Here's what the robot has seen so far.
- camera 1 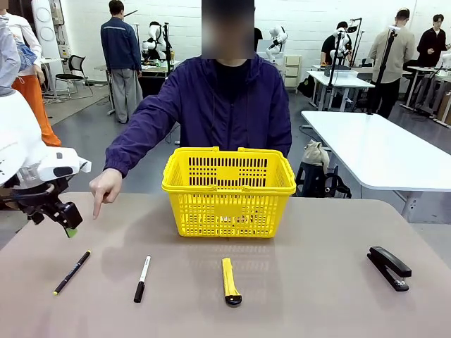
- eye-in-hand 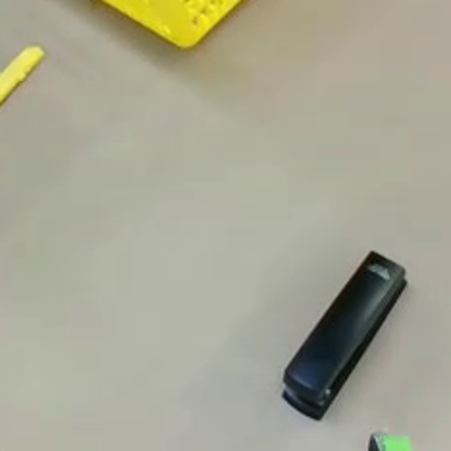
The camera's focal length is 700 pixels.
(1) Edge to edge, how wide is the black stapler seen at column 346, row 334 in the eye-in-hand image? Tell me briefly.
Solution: Somewhere near 3.4 cm.
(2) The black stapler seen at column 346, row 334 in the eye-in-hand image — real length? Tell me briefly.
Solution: 11.5 cm or so.
